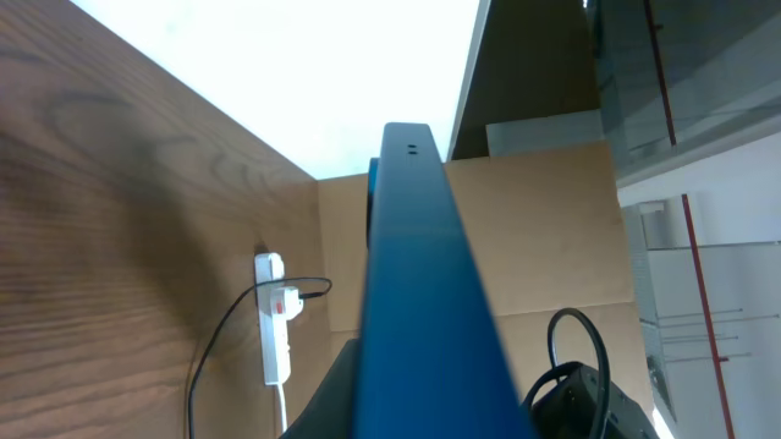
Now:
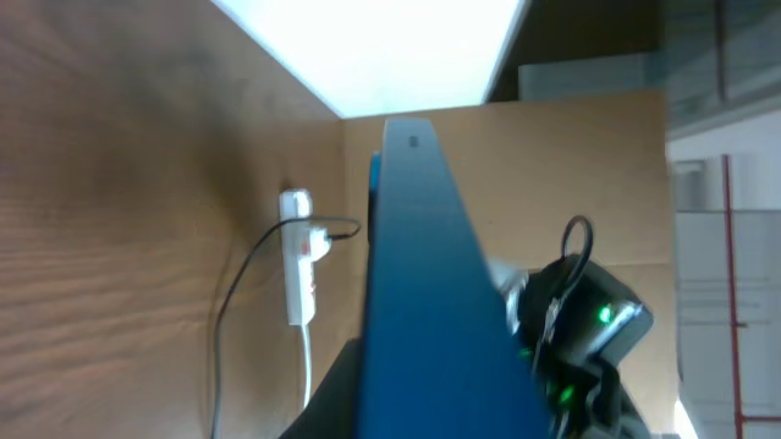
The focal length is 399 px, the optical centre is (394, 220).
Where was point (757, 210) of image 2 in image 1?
[720, 245]
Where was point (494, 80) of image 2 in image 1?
[454, 139]
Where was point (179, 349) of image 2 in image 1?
[152, 414]
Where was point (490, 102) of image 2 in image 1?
[454, 159]
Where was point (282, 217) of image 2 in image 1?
[258, 279]
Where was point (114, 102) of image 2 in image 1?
[99, 186]
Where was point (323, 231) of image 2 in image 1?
[296, 291]
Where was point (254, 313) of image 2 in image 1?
[229, 375]
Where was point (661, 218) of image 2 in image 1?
[620, 259]
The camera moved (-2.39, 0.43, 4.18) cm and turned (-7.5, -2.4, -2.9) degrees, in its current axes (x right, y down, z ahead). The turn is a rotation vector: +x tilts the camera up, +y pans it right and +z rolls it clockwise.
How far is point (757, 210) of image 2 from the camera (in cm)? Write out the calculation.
Match in image 1: (720, 245)
Lens distortion: small
With the camera's turn undone = (720, 245) rotated by (7.5, 2.4, 2.9) degrees = (748, 210)
Parallax in x = 748 - 757 = -9 px, too small to triangulate
Depth by eye ~ 254.0 cm
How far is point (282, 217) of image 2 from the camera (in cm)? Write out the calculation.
Match in image 1: (258, 279)
Lens distortion: small
With the camera's turn undone = (258, 279) rotated by (7.5, 2.4, 2.9) degrees = (276, 220)
Parallax in x = 276 - 282 = -6 px, too small to triangulate
Depth by eye ~ 59.9 cm
